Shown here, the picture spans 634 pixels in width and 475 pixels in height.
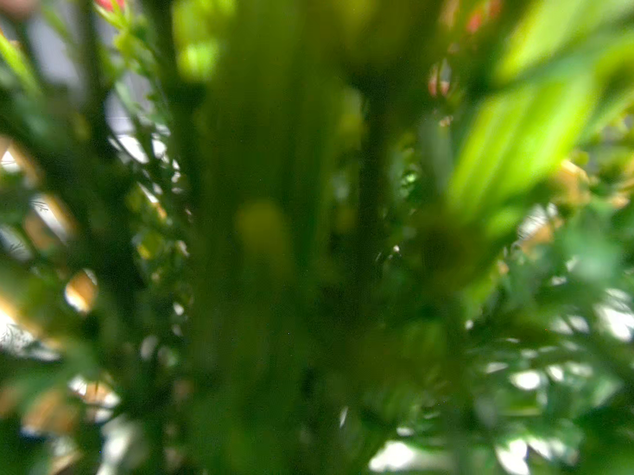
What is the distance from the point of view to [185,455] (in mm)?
62

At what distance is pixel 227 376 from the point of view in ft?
0.147

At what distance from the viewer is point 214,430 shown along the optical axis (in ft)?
0.153

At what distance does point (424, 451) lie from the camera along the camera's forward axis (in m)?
0.066

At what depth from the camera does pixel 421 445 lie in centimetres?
6.7

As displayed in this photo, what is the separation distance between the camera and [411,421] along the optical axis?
0.076 meters
